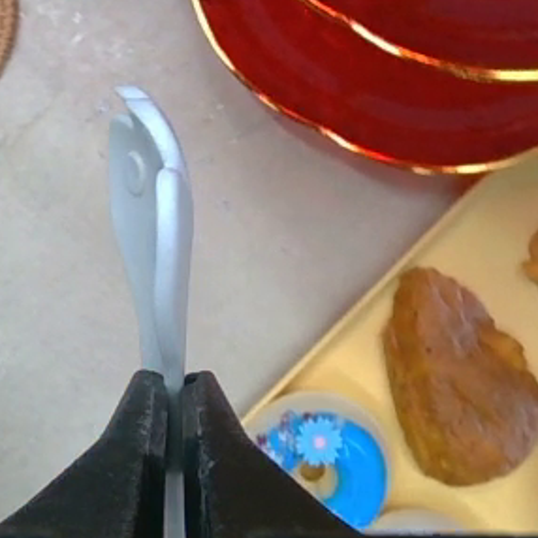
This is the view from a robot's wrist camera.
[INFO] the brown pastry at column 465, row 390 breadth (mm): 59
